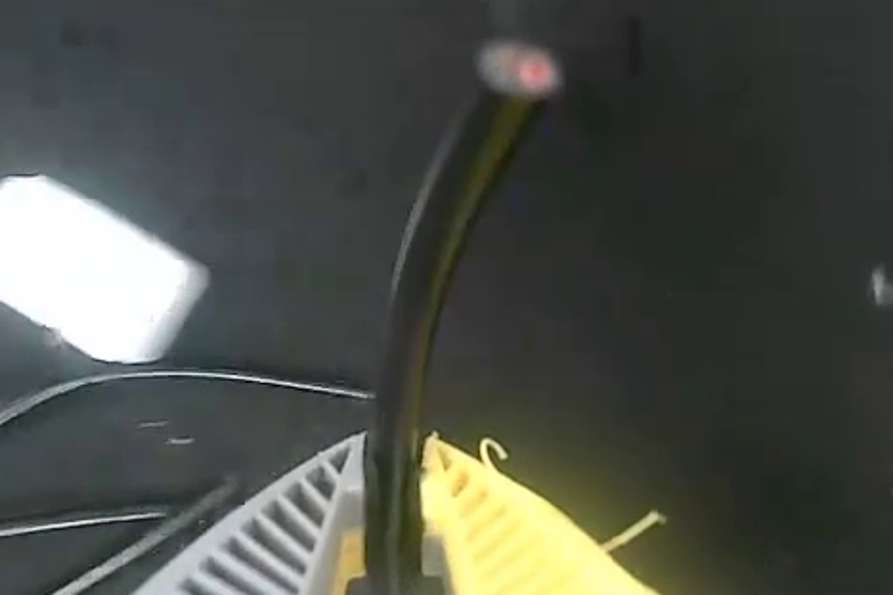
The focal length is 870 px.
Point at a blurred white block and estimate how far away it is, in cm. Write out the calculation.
Pixel: (79, 268)
Edges: (40, 322), (108, 208)
Apparent size = √((108 - 40)² + (322 - 208)²) = 133 px
Real size ≈ 3.5 cm
Depth = focal length × real size / apparent size = 870 × 3.5 / 133 = 22.9 cm
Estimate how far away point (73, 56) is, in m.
0.241
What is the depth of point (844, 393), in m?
0.235
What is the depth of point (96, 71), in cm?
24.1
